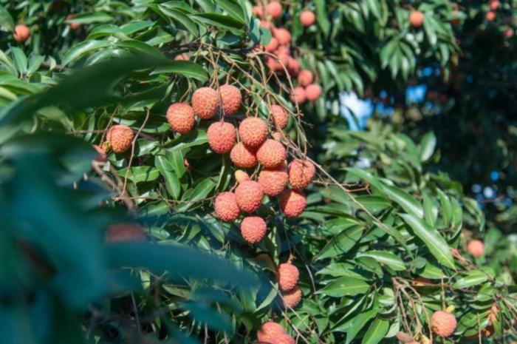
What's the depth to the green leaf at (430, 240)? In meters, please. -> 1.258 m
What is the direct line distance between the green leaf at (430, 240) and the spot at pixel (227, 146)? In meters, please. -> 0.343 m
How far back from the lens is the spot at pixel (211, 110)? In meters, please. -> 1.068 m
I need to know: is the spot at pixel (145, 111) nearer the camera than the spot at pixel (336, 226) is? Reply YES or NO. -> YES
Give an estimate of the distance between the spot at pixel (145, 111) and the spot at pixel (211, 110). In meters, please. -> 0.089 m
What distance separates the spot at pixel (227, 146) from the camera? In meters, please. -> 1.070 m
